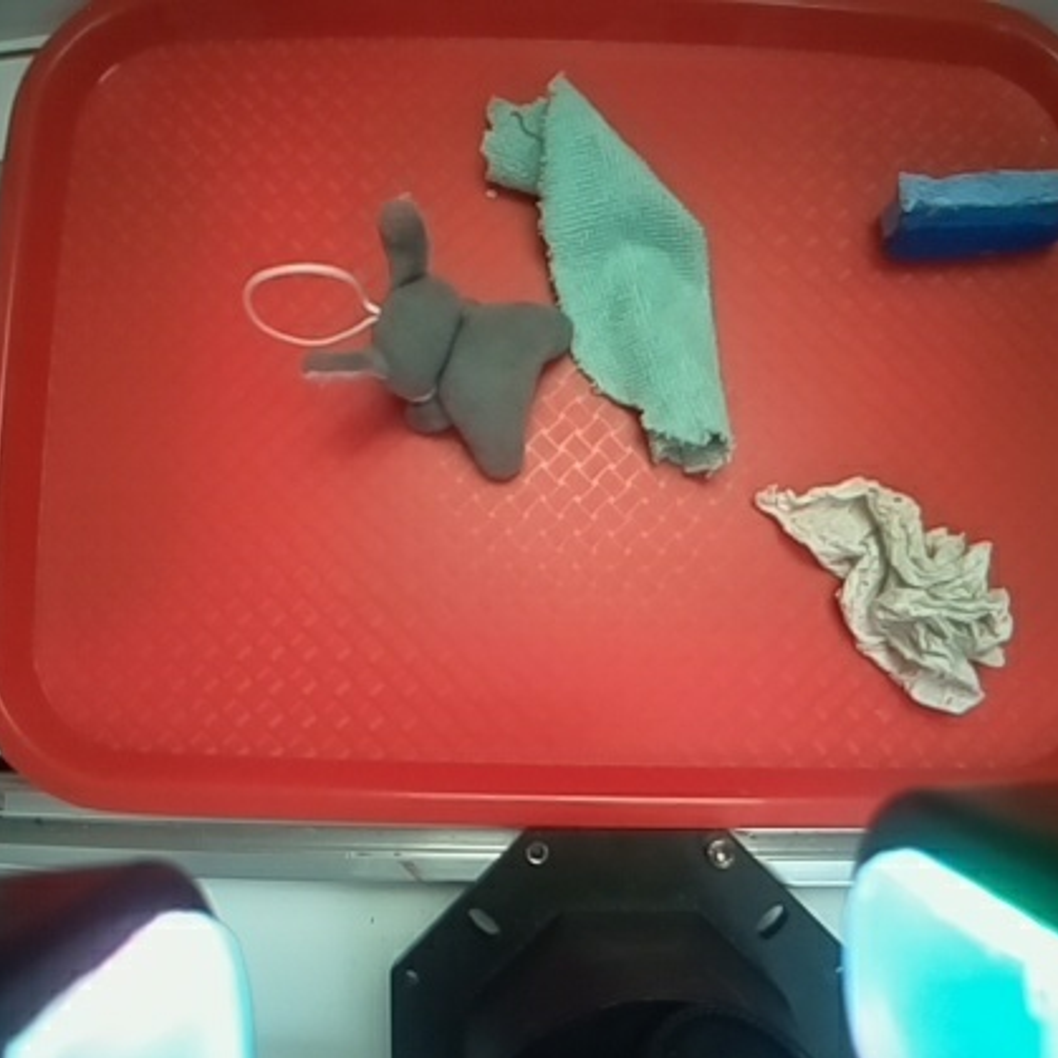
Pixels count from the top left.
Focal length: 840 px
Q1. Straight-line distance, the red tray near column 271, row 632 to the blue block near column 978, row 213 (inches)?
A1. 11.3

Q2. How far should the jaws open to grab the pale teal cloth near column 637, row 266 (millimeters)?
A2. 56

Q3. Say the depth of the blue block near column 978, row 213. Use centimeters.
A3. 28.1

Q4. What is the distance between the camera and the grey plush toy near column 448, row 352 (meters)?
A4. 0.269

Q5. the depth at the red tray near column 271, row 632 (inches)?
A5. 11.5

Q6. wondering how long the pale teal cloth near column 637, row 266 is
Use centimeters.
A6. 14.3

